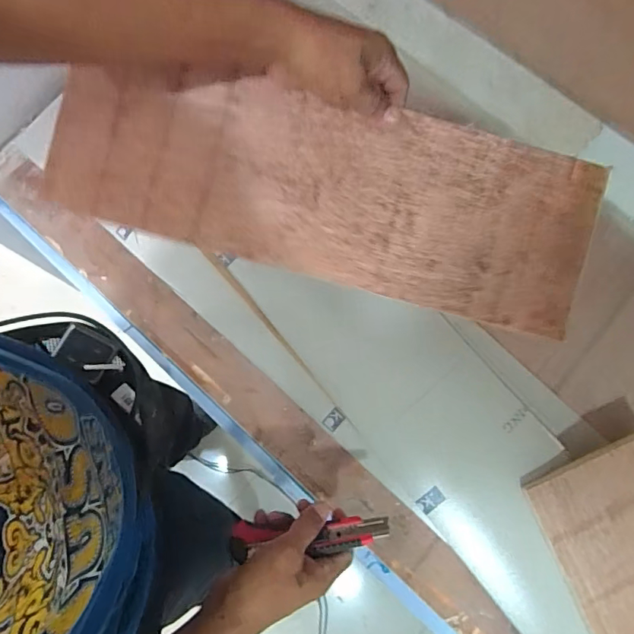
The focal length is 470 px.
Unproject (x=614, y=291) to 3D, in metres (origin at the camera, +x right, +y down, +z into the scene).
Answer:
(0.408, -0.035, 0.637)

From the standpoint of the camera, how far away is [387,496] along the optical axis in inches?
22.21

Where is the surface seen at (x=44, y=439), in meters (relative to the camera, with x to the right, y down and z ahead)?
(-0.173, 0.078, 0.294)

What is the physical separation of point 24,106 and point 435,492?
766mm

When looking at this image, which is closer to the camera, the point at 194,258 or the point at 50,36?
the point at 50,36

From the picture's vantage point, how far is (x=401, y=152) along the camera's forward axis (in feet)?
1.394

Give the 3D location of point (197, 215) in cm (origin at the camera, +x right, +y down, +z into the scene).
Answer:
(-10.8, -9.2, 42.1)

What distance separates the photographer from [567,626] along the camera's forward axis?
0.500 m

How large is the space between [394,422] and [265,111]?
37.6cm

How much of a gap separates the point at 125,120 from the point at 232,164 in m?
0.101

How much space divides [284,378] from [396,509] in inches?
8.29

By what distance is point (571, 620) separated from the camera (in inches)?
19.55

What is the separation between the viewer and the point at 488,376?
0.551 metres

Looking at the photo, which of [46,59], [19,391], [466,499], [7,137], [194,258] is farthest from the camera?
[7,137]

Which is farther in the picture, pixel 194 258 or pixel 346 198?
pixel 194 258

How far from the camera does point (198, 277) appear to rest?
2.015ft

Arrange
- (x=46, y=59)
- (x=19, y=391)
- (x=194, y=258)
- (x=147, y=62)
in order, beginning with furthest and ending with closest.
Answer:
(x=194, y=258), (x=147, y=62), (x=46, y=59), (x=19, y=391)

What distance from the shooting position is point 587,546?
0.502 meters

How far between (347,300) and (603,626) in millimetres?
442

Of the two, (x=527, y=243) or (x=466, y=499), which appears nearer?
(x=527, y=243)

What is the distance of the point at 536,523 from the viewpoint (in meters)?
0.514

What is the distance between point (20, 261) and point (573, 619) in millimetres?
1948

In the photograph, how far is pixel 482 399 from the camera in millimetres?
553
